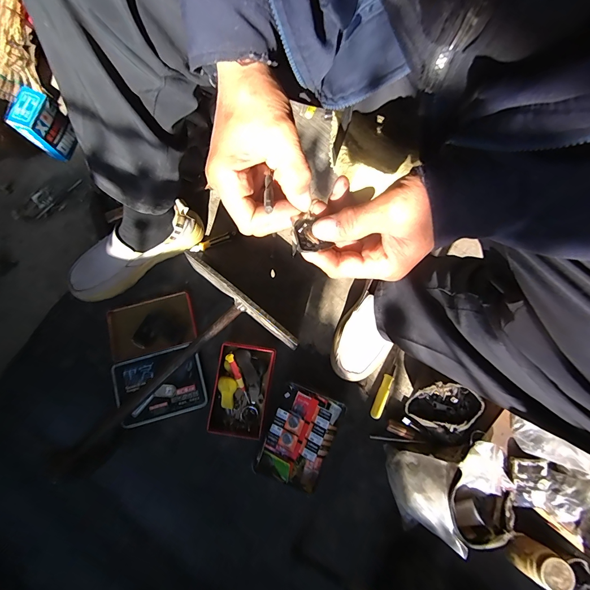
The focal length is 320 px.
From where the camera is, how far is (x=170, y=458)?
0.569 metres

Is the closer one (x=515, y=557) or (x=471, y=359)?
(x=471, y=359)

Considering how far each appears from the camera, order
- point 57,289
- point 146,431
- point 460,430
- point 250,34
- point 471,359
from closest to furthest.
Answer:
point 250,34 → point 471,359 → point 460,430 → point 146,431 → point 57,289

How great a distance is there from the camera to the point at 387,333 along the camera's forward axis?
51.2 cm

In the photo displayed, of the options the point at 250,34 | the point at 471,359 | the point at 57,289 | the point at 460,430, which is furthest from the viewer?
the point at 57,289

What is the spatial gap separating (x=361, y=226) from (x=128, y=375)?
20.84 inches

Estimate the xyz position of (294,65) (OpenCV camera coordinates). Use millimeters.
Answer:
(0, -174, 241)

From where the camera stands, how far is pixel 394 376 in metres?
0.583

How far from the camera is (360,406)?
581 millimetres

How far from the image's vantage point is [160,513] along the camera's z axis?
55.6 centimetres

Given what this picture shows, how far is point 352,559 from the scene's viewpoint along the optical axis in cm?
51.8

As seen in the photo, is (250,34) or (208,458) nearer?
(250,34)

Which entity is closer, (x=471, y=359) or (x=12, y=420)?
(x=471, y=359)

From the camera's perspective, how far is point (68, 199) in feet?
2.176

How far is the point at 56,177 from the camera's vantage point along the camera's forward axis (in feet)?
2.204

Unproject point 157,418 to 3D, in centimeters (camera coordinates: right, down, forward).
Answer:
(-24.3, 21.8, 56.4)

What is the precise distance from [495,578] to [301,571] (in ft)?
1.033

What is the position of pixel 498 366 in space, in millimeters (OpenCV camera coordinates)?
(197, 69, 310)

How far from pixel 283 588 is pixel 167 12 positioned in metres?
0.779

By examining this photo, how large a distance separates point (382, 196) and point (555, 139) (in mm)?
96

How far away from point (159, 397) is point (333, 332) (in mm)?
337

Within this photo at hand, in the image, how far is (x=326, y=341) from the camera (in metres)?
0.604

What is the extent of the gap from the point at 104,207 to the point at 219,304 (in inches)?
12.50
